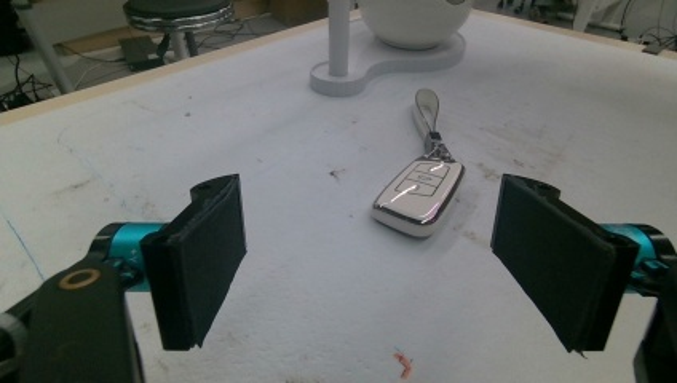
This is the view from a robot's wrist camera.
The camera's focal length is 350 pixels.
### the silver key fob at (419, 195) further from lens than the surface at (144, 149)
No.

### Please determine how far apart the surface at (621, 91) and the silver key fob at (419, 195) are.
32.7 centimetres.

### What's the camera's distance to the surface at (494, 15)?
59.2 centimetres.

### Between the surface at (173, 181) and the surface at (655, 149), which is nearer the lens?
The surface at (173, 181).

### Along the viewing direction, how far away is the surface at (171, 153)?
26.2 centimetres.

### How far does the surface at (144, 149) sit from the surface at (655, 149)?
41.8 centimetres.

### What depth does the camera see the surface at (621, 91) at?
37.2 centimetres.

